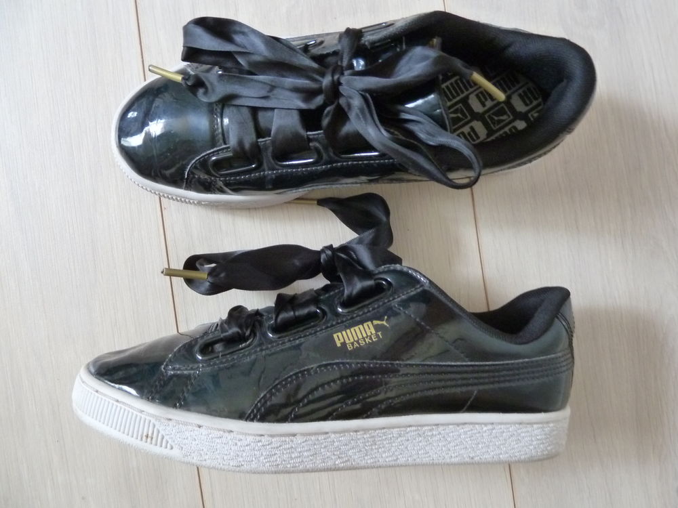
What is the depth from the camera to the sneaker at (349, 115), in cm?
26.1
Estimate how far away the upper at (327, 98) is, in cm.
26.1
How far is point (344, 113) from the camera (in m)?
0.211
